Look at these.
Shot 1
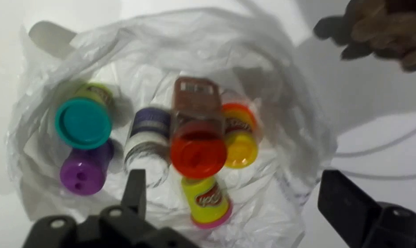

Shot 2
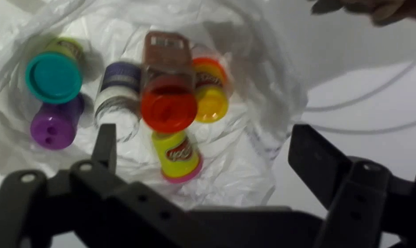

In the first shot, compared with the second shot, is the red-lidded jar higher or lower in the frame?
Lower.
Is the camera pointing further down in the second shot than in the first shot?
Yes.
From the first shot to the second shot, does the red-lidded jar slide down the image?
No.
